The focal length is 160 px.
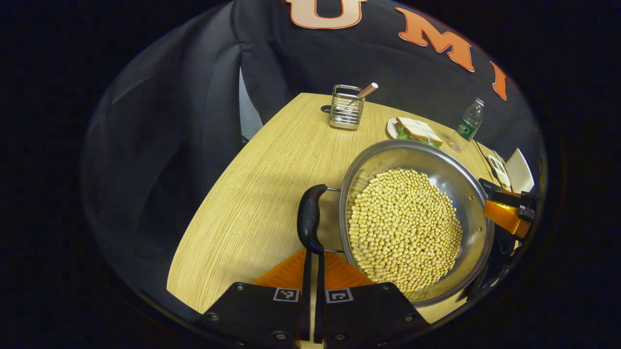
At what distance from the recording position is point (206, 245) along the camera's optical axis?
0.156 metres

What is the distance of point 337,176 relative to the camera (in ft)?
0.822

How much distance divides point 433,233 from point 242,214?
28.7 centimetres

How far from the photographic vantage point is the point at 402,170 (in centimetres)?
23.6

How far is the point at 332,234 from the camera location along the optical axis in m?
0.183

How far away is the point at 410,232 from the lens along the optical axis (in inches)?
6.71

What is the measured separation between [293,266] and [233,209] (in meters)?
0.145

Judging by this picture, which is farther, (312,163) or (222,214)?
(312,163)

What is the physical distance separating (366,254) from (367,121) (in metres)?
0.380

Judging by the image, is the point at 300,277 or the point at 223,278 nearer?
the point at 300,277

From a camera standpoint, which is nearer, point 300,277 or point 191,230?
point 300,277

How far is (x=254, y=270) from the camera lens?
143 mm

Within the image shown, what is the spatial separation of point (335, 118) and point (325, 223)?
273mm

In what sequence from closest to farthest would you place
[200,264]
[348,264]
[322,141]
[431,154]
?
[348,264], [200,264], [431,154], [322,141]

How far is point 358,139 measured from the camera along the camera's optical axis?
326 mm

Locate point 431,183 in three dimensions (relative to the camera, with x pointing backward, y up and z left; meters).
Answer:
(-0.223, -0.017, -0.228)

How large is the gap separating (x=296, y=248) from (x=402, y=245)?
0.141 meters

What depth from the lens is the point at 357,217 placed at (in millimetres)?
188

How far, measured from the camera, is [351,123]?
33.6 cm

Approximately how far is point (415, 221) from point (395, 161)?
116 mm

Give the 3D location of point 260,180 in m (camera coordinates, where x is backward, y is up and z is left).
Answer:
(-0.240, -0.007, 0.081)

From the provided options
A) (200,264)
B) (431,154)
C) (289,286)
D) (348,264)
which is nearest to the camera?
(289,286)

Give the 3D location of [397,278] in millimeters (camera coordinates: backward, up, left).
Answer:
(-125, -144, -108)
